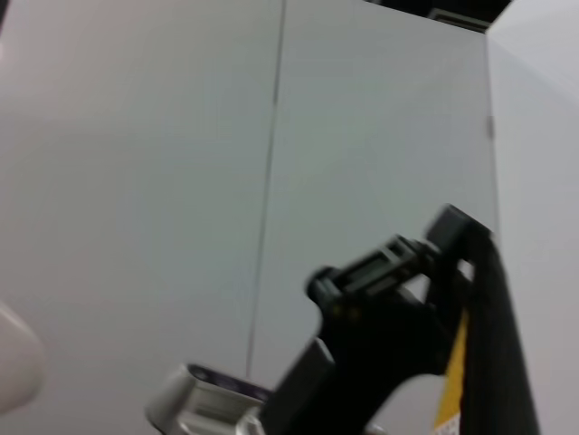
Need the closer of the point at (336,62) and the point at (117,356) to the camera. the point at (117,356)
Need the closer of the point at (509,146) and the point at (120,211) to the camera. the point at (120,211)
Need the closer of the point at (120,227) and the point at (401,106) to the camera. the point at (120,227)
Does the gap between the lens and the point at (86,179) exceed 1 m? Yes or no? no
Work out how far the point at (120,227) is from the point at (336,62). 0.452 m
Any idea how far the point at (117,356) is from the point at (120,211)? 0.197 m
